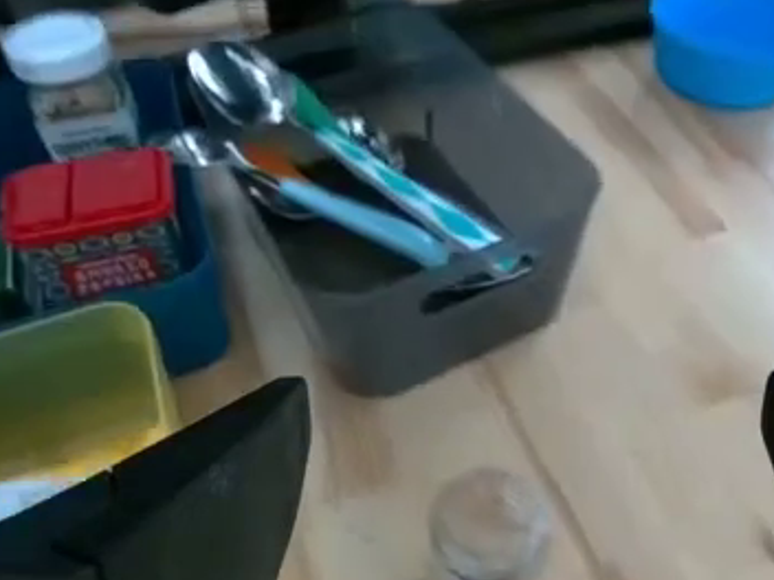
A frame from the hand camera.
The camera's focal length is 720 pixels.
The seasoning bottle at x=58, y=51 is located 33.2 cm from the end effector's fingertips.
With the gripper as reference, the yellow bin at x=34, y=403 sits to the left.
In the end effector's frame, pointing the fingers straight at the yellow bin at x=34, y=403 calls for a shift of 19.7 cm to the left and 9.0 cm down.
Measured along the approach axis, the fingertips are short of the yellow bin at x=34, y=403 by 16.2 cm.
